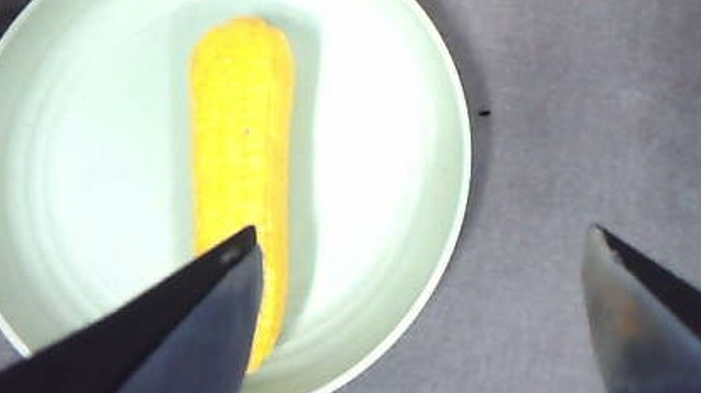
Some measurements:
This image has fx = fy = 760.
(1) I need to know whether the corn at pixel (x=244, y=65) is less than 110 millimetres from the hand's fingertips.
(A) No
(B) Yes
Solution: A
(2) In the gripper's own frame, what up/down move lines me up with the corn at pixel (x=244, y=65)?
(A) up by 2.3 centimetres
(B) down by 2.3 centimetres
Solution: B
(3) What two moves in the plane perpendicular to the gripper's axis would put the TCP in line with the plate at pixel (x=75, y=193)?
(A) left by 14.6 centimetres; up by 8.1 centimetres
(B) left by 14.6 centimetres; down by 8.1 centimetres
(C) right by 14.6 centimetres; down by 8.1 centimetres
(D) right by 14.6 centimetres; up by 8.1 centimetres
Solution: B
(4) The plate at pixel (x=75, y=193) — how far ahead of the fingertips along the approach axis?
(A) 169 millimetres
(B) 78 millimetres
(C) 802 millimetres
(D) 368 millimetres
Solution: A
